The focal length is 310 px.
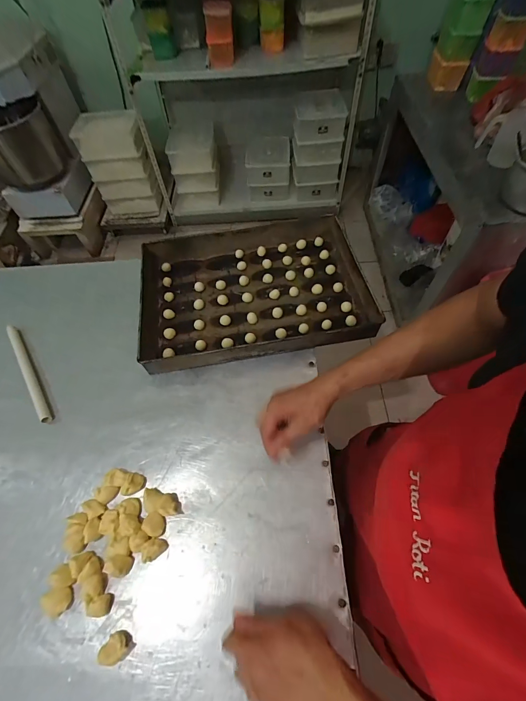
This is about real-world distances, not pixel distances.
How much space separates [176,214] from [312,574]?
7.097 feet

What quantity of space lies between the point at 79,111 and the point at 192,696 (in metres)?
2.612

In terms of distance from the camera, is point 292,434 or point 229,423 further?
point 229,423

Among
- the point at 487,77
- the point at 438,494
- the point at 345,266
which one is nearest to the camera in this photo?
the point at 438,494

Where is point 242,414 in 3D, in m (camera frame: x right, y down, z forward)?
(-0.039, 0.124, 0.593)

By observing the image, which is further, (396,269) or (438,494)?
(396,269)

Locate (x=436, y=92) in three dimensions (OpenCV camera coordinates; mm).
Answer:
(833, -1239, 1520)

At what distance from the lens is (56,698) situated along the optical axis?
0.397m

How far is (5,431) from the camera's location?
59.5cm

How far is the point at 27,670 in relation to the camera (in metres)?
0.412

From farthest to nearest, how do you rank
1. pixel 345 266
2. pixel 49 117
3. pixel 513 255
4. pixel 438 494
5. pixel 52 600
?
pixel 49 117 > pixel 513 255 > pixel 345 266 > pixel 52 600 > pixel 438 494

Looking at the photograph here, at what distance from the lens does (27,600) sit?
45.6cm

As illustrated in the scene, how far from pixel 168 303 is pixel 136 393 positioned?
23.2 centimetres

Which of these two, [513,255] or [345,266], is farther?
[513,255]

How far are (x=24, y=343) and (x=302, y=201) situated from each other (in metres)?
1.906

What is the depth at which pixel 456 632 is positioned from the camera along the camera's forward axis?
230 millimetres

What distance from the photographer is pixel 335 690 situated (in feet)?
1.067

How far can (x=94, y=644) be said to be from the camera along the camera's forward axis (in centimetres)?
42.7

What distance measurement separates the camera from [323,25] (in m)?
1.478

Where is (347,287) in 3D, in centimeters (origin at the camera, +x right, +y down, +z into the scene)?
(20.0, -15.0, 74.2)

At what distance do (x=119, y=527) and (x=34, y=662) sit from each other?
187mm

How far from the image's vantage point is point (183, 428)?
22.97 inches

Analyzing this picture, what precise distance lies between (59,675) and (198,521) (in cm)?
25.3
